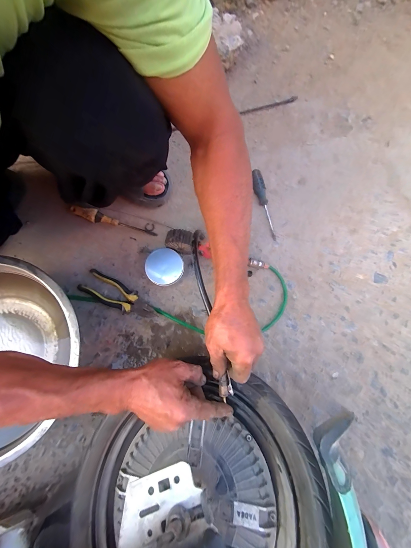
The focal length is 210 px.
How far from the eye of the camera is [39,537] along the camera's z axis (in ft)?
0.962

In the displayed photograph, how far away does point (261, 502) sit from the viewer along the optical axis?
0.863 feet

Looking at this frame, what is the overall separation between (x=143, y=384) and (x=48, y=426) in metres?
0.251

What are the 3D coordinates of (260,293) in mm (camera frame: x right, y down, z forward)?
(134, 48, 521)

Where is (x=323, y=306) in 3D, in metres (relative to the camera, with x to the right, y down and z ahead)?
(0.288, 0.079, 0.520)

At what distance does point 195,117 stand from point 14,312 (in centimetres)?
53.4

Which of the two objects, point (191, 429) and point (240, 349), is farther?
point (191, 429)

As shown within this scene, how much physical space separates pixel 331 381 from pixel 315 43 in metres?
1.004

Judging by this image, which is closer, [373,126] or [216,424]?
[216,424]

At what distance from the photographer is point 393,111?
636 millimetres

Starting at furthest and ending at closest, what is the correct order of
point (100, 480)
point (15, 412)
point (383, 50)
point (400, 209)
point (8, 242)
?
point (383, 50) > point (400, 209) > point (8, 242) > point (100, 480) > point (15, 412)

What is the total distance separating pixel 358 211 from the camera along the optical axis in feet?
1.883

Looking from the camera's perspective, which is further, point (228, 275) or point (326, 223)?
point (326, 223)

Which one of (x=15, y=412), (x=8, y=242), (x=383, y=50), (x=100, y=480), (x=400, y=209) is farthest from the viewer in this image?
(x=383, y=50)

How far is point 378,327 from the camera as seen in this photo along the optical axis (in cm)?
51.5

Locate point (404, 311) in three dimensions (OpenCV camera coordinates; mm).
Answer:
(487, 92, 522)

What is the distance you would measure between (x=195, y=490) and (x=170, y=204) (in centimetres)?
53.5

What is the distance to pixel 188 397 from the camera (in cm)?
27.9

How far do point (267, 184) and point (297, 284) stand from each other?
280 mm

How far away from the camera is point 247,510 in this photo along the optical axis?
25.9 cm

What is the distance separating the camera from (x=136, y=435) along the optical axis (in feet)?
1.067

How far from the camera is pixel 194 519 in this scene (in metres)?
0.231

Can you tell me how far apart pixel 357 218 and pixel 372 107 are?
1.195 ft
